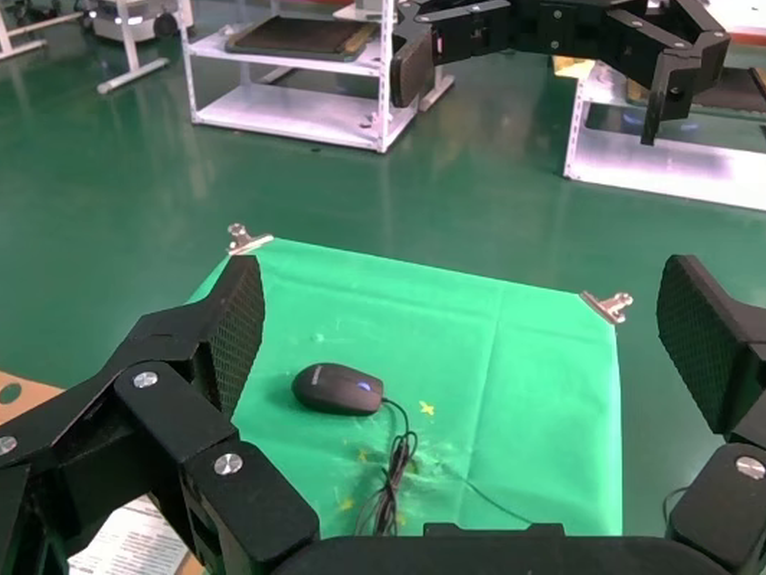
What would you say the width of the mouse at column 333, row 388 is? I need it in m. 0.050 m
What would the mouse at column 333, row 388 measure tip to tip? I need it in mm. Roughly 97 mm at its longest.
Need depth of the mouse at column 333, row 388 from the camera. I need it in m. Somewhere near 0.669 m.
